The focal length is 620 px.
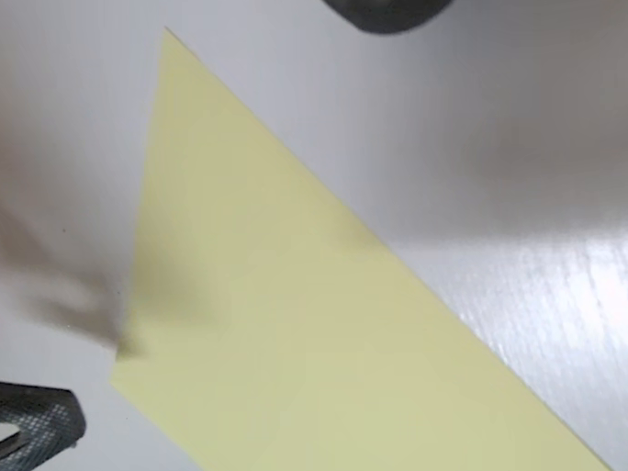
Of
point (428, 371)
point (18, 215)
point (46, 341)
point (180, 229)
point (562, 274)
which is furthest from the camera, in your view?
point (46, 341)

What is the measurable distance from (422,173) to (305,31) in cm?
3.1

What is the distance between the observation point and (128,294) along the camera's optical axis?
0.667ft

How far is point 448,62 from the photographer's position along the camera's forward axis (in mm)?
94

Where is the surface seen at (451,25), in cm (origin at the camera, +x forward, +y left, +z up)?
(9.1, -2.1, 3.0)

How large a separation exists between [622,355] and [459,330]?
0.03 m

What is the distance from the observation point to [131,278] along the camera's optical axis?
0.20m

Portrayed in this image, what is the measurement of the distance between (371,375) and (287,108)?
5.8cm

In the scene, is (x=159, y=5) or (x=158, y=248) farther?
(x=158, y=248)

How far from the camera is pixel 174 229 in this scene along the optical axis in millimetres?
170

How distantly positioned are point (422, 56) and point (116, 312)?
0.471 ft

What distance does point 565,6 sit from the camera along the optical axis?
77 mm

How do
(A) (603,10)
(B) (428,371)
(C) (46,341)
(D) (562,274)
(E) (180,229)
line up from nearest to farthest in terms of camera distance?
1. (A) (603,10)
2. (D) (562,274)
3. (B) (428,371)
4. (E) (180,229)
5. (C) (46,341)

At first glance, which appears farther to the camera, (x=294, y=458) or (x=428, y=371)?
(x=294, y=458)

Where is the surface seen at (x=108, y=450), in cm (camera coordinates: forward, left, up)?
(27.0, 6.9, -7.3)

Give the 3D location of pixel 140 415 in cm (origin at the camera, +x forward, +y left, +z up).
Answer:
(23.7, 5.2, -5.4)

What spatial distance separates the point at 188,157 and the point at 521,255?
3.25 inches

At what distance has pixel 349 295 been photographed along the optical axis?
136 mm

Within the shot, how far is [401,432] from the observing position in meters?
0.14

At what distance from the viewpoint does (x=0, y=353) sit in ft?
0.99

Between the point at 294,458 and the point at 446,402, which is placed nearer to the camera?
the point at 446,402

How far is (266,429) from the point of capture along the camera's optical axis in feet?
0.61

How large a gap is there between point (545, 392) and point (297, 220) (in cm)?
6.1
